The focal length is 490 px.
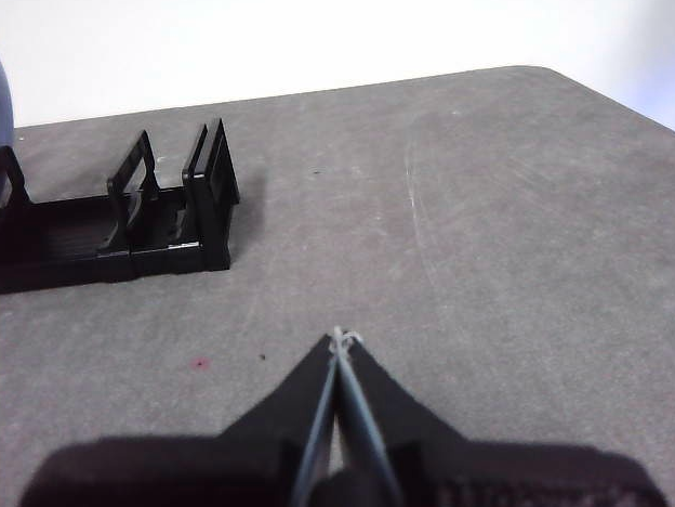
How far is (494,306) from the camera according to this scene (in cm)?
30.7

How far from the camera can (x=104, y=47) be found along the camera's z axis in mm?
648

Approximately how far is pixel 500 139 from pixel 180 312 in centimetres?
37.3

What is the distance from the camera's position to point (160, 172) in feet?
1.713

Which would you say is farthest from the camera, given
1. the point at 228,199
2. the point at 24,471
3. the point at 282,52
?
the point at 282,52

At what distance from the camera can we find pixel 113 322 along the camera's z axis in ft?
1.069

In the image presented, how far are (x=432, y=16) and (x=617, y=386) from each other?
0.575 metres

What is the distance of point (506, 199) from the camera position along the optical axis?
1.355 ft

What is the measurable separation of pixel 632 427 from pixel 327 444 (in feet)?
0.617

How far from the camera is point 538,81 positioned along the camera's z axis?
671 millimetres

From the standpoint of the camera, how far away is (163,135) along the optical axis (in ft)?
2.013

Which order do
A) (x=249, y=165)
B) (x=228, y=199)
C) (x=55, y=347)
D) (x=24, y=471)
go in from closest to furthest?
1. (x=24, y=471)
2. (x=55, y=347)
3. (x=228, y=199)
4. (x=249, y=165)

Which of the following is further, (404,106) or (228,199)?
(404,106)

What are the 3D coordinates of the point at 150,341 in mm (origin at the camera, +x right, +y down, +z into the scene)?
(-117, 55, 308)

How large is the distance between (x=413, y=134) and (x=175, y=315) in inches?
13.47

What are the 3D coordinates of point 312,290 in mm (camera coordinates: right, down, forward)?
(-18, 26, 336)

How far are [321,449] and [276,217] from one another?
0.333 metres

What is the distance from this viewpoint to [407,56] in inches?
27.39

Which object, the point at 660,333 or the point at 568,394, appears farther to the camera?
the point at 660,333

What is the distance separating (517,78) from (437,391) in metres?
0.572

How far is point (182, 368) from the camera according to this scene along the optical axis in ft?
0.938

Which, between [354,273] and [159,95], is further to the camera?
[159,95]

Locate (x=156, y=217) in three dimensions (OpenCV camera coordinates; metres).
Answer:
(-0.155, -0.031, 0.421)
